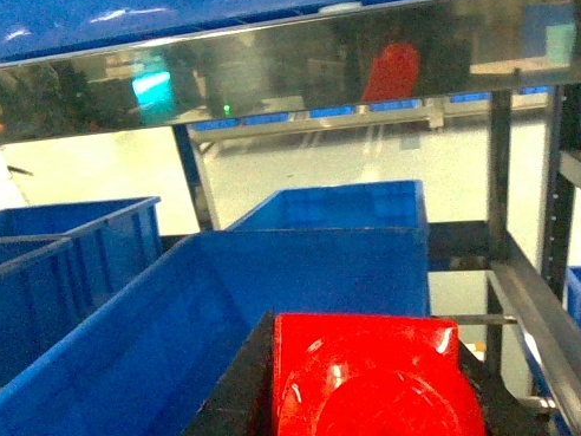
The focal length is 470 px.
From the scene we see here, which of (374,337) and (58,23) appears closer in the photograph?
(374,337)

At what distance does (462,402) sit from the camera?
0.064 m

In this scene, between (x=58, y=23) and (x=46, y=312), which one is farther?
(x=46, y=312)

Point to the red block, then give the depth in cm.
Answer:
[376, 403], 6.5 cm

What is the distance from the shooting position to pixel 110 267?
3.320ft

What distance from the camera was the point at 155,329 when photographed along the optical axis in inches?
22.29

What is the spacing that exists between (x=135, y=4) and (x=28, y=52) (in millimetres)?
84

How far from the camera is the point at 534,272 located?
0.765 metres

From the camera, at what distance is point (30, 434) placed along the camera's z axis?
386 millimetres

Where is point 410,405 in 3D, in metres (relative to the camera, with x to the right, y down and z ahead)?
(0.017, 0.026, 0.065)

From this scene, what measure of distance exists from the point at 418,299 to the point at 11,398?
35.7 cm

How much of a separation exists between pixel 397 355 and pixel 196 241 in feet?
2.031

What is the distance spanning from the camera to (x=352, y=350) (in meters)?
0.071

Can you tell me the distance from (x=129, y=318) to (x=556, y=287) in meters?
0.858

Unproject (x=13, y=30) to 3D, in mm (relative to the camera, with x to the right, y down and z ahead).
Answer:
(-174, -119, 305)

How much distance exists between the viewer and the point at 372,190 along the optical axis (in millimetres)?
1054

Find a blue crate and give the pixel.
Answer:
(157, 363)

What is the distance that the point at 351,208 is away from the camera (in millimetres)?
1054

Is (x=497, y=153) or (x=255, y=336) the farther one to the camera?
(x=497, y=153)

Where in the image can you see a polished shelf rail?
(311, 43)
